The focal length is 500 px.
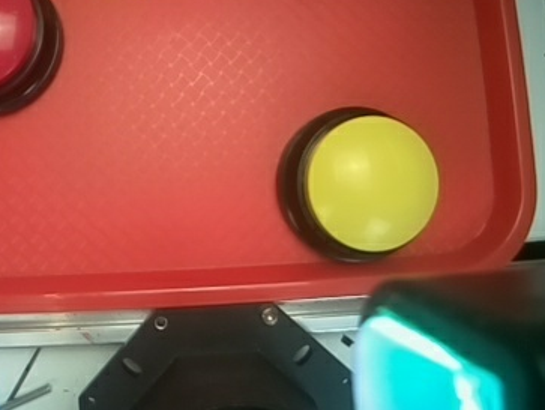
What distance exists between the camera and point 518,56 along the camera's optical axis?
12.30 inches

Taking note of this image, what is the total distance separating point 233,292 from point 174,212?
0.06 meters

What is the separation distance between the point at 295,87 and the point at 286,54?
0.069 ft

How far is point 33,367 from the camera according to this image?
28.0 centimetres

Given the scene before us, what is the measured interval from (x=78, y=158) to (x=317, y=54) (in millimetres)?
157

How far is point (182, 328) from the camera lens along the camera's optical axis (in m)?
0.27

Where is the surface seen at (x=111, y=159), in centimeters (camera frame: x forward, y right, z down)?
(28.1, -9.3, -2.6)

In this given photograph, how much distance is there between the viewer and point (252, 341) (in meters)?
0.27

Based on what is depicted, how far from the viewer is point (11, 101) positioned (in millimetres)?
259

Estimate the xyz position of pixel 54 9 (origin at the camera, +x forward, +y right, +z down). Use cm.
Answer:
(26.7, -12.6, -11.5)

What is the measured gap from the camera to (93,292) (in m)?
0.27

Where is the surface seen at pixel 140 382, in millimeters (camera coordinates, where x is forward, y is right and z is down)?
(247, -66, 90)

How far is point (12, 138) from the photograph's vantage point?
0.885ft

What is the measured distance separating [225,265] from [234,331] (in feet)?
0.13

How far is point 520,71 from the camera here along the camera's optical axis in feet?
1.03

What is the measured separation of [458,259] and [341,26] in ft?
0.51

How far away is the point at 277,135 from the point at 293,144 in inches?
0.63

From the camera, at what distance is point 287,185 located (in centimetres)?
28.6
